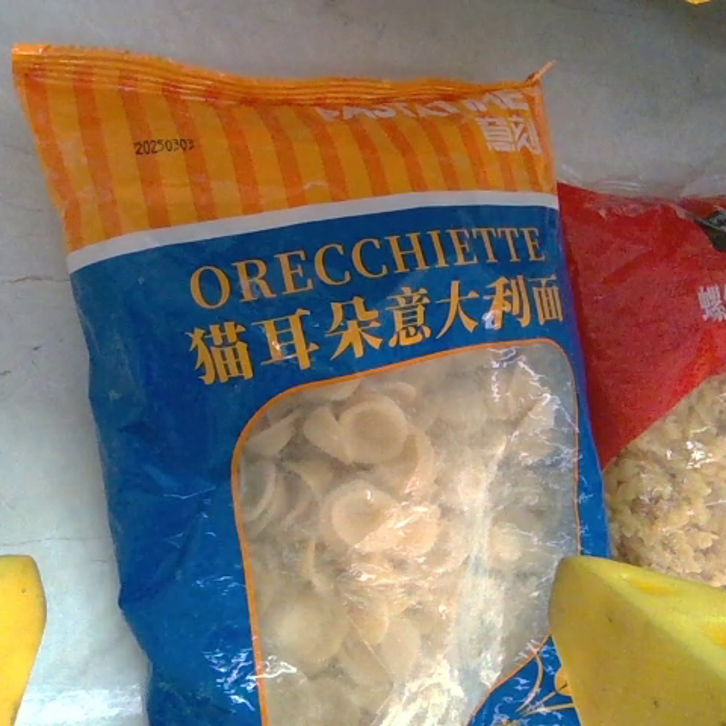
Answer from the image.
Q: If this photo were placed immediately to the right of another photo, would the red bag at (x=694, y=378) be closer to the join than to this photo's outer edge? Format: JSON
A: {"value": "no"}
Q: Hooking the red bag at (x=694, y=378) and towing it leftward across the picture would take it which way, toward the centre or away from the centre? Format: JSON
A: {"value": "toward the centre"}
